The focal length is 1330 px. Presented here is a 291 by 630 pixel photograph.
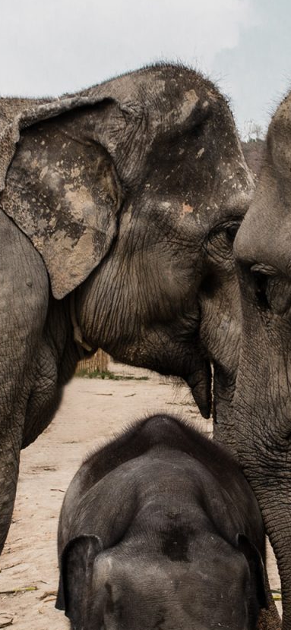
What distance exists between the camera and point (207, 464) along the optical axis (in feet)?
13.1

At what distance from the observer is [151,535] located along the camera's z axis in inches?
132

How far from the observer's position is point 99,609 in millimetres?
3339

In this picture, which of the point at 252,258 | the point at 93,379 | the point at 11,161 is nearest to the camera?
the point at 252,258

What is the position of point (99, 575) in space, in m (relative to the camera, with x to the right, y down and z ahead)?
(-0.11, 0.65, 3.33)

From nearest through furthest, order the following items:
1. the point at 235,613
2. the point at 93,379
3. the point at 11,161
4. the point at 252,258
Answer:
the point at 235,613 → the point at 252,258 → the point at 11,161 → the point at 93,379

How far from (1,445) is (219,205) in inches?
48.9

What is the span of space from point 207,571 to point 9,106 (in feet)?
8.02

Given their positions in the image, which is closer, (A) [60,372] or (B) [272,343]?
(B) [272,343]

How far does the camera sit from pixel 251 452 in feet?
13.4

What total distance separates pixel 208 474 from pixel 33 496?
5.52 metres

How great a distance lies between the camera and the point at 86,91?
5214mm

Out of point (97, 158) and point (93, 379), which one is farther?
point (93, 379)

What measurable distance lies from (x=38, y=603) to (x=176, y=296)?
2404 mm

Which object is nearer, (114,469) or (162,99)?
(114,469)

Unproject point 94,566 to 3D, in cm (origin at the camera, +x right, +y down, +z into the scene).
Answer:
(-13, 63, 337)

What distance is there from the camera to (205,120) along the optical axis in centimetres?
517

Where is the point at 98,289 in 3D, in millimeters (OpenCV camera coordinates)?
(-175, -95, 4970)

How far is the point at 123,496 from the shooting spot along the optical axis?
3.63m

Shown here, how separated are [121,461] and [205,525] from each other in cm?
69

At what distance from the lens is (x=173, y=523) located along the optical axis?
11.1 ft

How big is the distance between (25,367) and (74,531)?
2.95ft

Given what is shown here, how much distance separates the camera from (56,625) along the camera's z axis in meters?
6.45
